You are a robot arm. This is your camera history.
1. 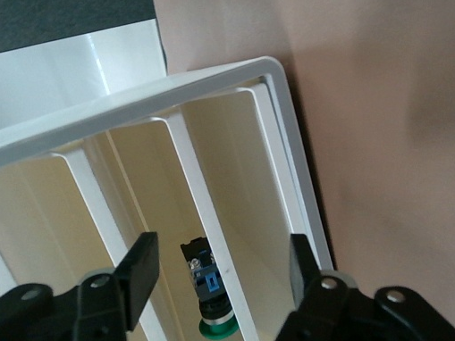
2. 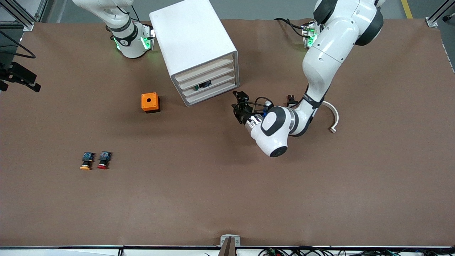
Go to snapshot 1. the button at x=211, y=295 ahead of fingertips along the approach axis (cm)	10
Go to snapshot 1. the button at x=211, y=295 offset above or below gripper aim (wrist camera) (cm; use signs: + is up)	-8
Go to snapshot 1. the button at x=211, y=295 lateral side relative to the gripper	left
